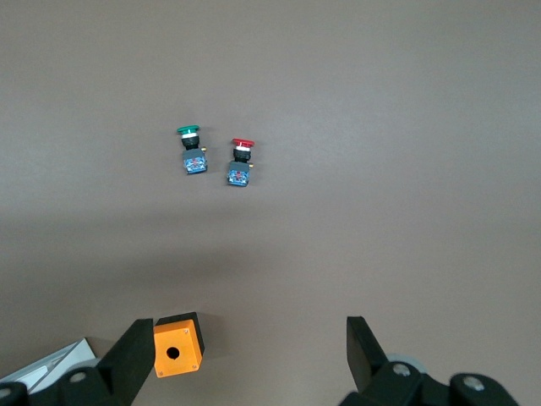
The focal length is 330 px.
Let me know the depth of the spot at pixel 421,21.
Maybe 55.2 centimeters.
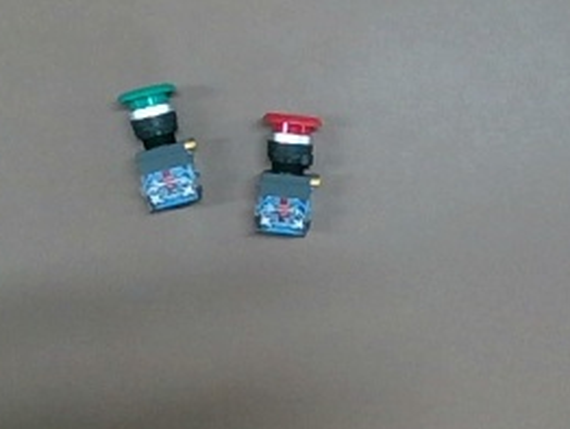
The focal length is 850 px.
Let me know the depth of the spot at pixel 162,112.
Maybe 55.5 centimeters.
